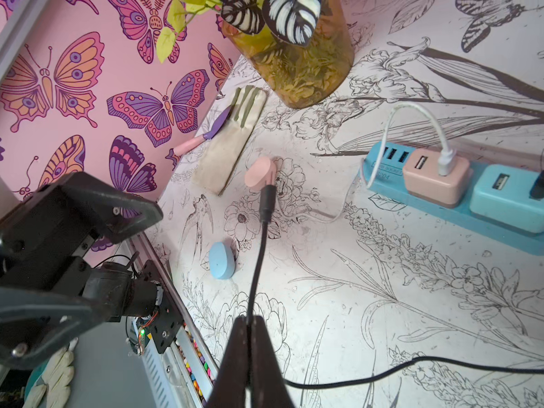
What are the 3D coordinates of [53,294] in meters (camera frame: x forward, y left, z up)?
(0.109, 0.115, -0.045)

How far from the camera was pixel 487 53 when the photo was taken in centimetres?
28.9

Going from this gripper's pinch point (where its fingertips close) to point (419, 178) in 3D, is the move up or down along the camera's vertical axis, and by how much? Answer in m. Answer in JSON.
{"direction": "up", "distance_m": 0.069}

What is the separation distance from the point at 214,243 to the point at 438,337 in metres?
0.333

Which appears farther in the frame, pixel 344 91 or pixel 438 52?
pixel 344 91

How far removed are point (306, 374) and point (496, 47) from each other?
0.407 meters

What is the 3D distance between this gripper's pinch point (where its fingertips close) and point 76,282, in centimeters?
15.8

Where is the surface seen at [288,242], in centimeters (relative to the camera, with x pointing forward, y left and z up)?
(34.2, -2.2, -5.3)

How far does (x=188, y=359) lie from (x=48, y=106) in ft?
1.931

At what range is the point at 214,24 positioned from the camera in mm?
654

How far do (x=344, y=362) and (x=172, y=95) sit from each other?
2.285 feet

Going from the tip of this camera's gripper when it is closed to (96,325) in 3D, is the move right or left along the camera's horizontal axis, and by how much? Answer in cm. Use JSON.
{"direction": "left", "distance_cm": 8.5}

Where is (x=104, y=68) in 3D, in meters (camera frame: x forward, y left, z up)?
(0.512, 0.411, 0.308)

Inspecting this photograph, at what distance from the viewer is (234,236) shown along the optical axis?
1.334 ft

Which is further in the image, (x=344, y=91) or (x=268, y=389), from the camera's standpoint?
(x=344, y=91)

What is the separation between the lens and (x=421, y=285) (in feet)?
0.802

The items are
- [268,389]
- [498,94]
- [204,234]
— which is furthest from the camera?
[204,234]

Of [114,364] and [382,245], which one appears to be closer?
[382,245]

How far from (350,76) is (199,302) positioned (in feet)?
1.445

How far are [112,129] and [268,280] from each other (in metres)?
0.556

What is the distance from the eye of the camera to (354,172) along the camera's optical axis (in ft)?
1.068

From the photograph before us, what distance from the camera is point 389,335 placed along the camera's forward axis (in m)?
0.243

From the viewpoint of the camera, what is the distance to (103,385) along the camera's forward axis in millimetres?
459

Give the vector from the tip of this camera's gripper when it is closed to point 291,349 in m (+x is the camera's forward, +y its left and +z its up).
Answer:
(0.192, -0.032, -0.116)

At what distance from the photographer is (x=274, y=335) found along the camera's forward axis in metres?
0.304

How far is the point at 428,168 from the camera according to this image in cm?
20.7

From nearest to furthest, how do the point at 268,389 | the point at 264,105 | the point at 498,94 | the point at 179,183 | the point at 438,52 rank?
1. the point at 268,389
2. the point at 498,94
3. the point at 438,52
4. the point at 264,105
5. the point at 179,183
